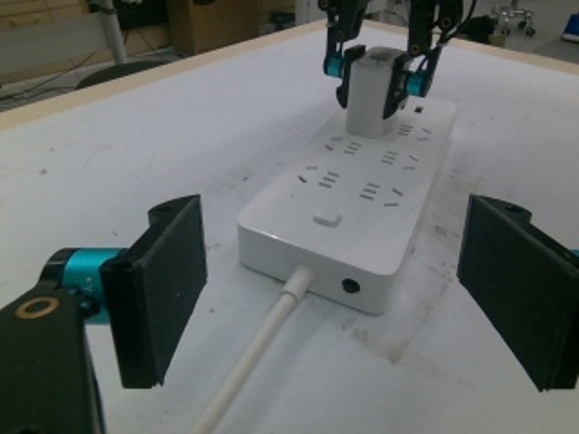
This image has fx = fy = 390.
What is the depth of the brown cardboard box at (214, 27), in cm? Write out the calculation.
True size ≈ 60.3 cm
Edge pixels: (170, 27), (257, 27)
Apparent size = 257 - 170 = 87 px
Distance = focal length × true size / apparent size = 390 × 60.3 / 87 = 270.3 cm
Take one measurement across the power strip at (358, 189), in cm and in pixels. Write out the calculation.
True size ≈ 8.4 cm
Edge pixels: (289, 164), (420, 212)
Apparent size = √((420 - 289)² + (212 - 164)²) = 140 px
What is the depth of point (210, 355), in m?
0.18
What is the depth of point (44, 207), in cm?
25.8
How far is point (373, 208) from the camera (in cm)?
21.4
